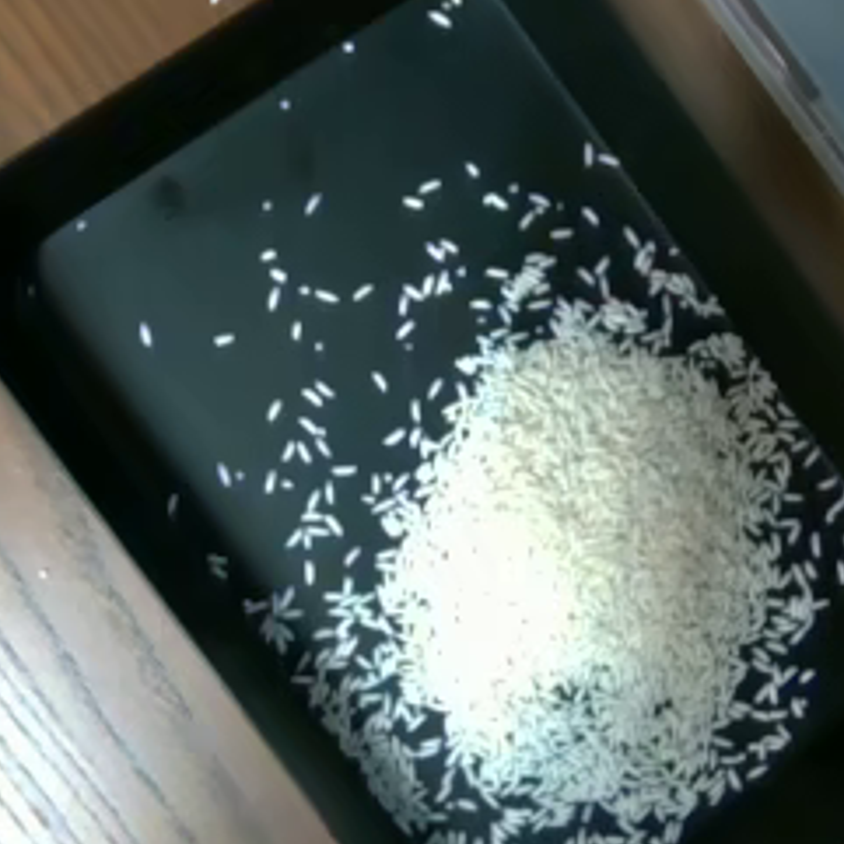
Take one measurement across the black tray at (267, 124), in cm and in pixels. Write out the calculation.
Physical span ≈ 19.8 cm
Opposite edges: (218, 663), (779, 255)
Span in the image = sqrt((779 - 218)^2 + (663 - 255)^2) = 694 px
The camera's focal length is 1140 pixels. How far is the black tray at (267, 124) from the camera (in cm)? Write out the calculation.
Distance = focal length * physical span / span in the image = 1140 * 19.8 / 694 = 32.5 cm
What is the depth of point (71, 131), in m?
0.301
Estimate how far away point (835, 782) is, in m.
0.333
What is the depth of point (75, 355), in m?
0.318
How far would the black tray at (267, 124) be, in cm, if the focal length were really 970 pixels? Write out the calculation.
Distance = focal length * physical span / span in the image = 970 * 19.8 / 694 = 27.7 cm
